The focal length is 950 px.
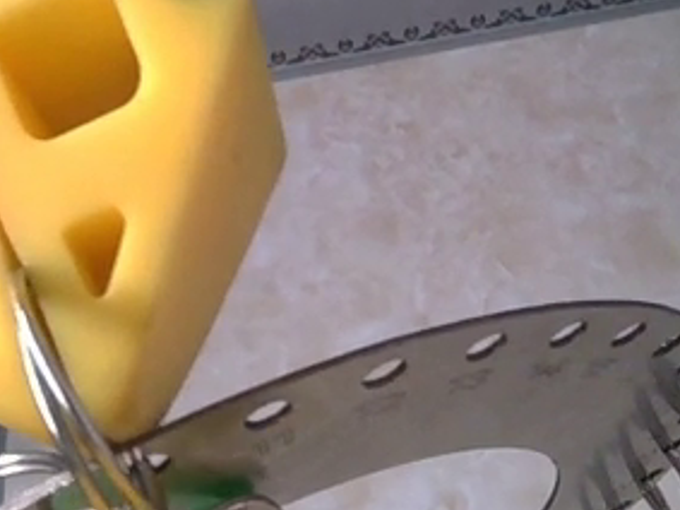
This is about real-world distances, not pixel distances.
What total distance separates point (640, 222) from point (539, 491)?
0.209 metres

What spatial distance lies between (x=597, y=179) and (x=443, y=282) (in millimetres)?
140

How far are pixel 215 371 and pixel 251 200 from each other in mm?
524

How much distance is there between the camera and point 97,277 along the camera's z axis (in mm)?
74

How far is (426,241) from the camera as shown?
2.140ft

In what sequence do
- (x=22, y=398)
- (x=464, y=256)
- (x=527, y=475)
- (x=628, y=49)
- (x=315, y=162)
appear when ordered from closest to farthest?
(x=22, y=398)
(x=527, y=475)
(x=464, y=256)
(x=315, y=162)
(x=628, y=49)

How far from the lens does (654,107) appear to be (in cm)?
70.9

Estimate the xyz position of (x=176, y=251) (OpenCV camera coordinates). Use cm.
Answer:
(-1.3, 0.0, 7.3)

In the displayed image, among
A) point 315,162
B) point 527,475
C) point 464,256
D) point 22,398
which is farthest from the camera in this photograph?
point 315,162

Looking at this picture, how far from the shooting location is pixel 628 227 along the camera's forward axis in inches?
25.45

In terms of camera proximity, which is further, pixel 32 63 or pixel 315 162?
pixel 315 162

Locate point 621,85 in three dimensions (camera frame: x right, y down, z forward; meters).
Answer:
(0.214, -0.129, 0.725)

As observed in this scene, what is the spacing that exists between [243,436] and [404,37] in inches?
30.49

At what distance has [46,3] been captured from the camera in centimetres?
7.1

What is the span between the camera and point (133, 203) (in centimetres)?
7.1

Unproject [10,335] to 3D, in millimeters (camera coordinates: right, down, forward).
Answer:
(-25, 6, 70)

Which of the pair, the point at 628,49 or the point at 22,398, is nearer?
the point at 22,398

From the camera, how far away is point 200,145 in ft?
0.238

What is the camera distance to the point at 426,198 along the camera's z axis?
674mm

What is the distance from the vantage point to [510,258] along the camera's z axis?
25.15 inches

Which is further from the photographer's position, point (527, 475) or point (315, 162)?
point (315, 162)
